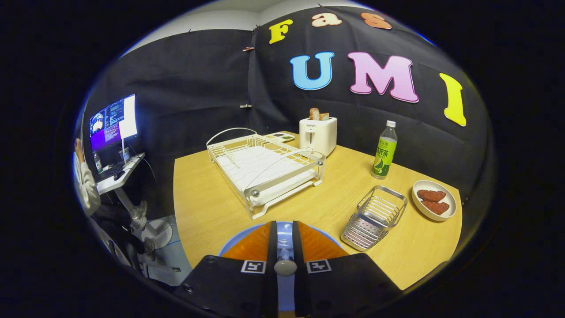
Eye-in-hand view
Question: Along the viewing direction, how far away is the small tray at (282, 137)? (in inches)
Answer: Somewhere near 31.6 inches.

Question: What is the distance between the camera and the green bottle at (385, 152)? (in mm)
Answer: About 356 millimetres.

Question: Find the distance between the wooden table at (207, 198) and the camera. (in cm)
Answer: Maybe 35.4 centimetres.

